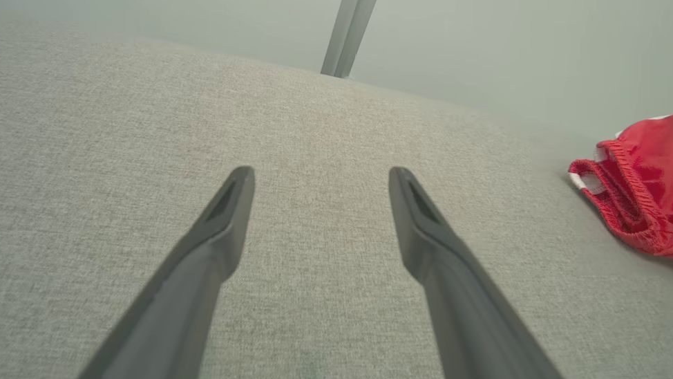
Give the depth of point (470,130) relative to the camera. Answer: ~15.1 in
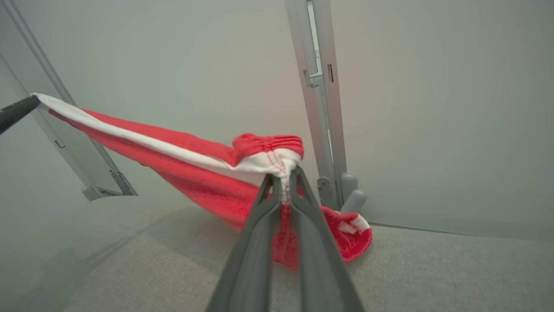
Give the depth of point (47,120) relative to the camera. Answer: ~28.5 in
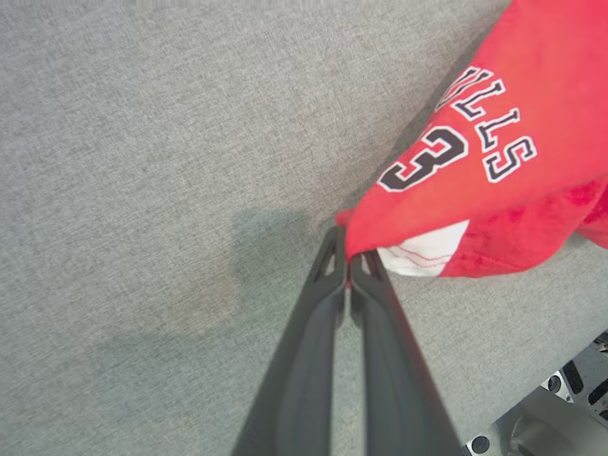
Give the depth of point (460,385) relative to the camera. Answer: ~6.9 in
